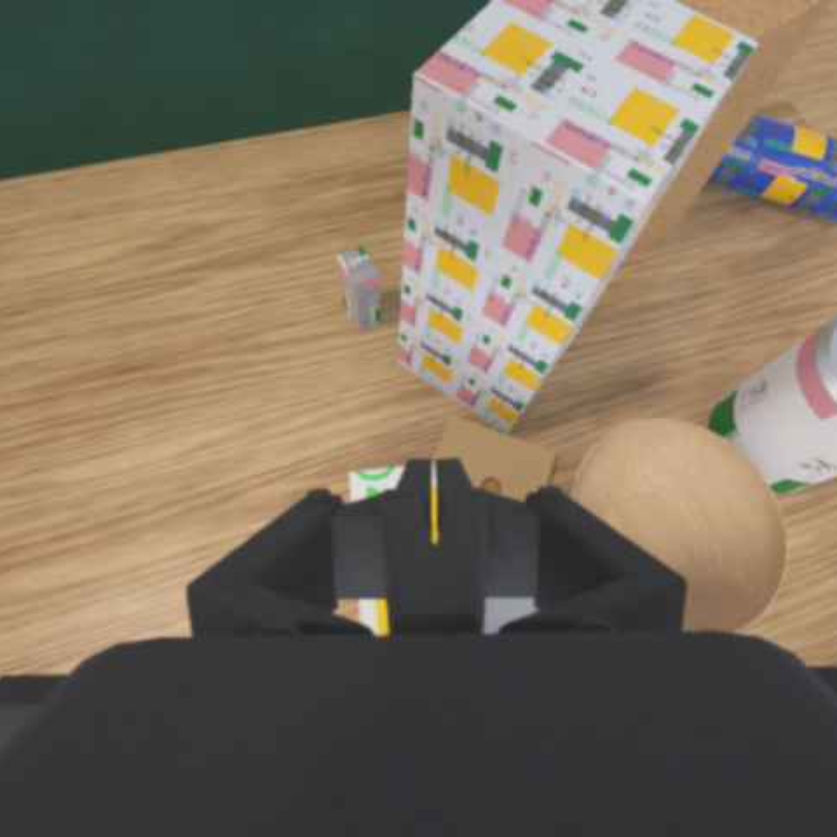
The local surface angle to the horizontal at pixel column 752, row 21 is 0°.
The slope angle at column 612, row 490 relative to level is 30°.
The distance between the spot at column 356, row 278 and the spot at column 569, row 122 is 0.17 m.
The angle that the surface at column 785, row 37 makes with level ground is 90°.
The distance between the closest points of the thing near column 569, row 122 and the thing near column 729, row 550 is 0.04 m.
